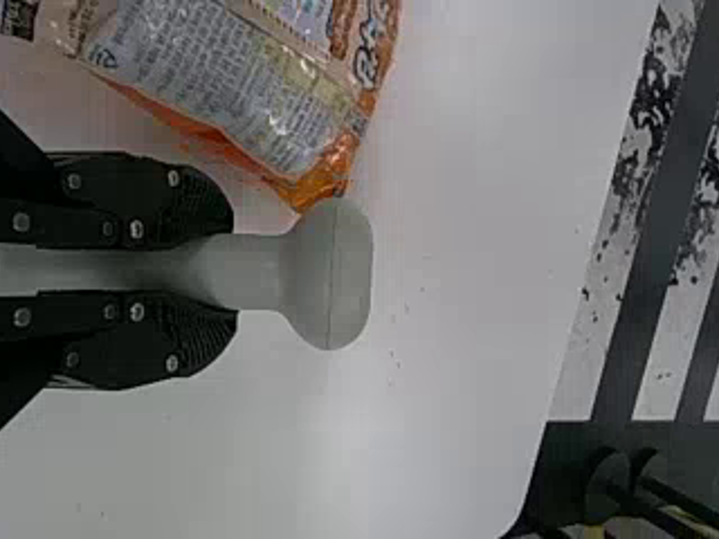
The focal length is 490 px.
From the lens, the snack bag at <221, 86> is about 22.4 centimeters away.
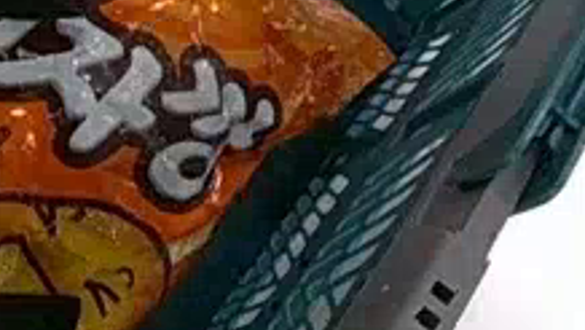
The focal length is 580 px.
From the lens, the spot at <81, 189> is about 18.1 centimeters away.
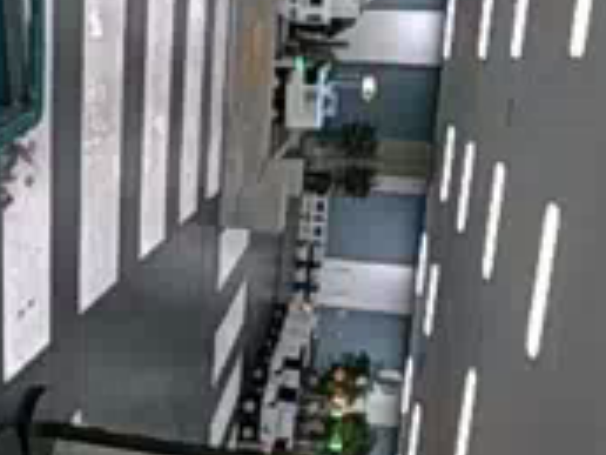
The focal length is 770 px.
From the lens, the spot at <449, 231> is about 1177.5 centimeters away.
